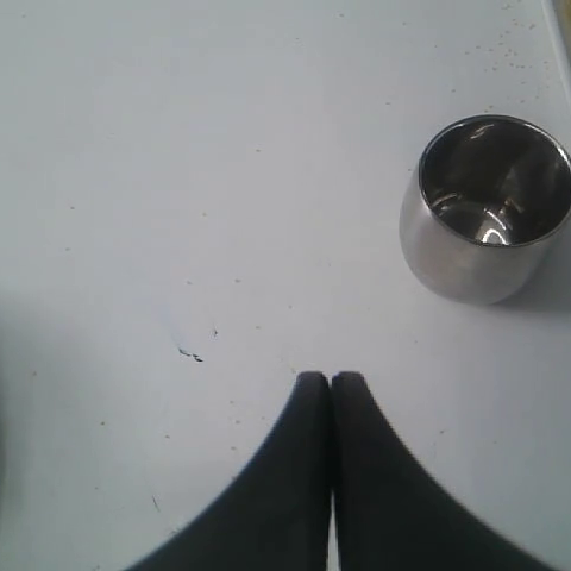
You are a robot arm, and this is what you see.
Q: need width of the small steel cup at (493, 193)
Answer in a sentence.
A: Side to side, the width of the small steel cup at (493, 193) is about 0.065m.
